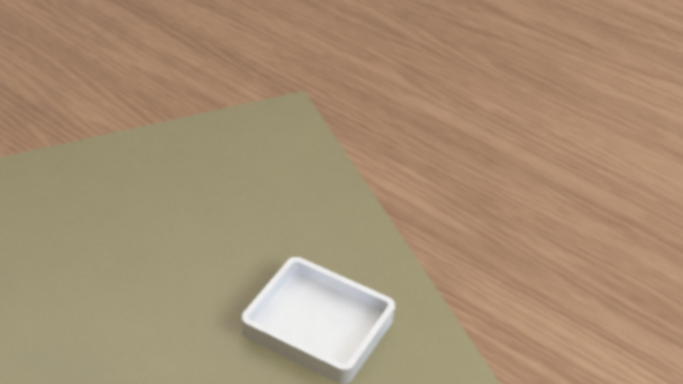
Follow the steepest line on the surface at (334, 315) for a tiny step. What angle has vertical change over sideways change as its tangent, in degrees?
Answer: 0
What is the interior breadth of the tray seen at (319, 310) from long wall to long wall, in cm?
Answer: 6
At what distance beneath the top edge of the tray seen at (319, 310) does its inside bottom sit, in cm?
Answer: 1
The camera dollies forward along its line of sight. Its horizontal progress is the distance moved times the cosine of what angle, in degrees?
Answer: 42
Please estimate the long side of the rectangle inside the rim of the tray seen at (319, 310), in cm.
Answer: 7
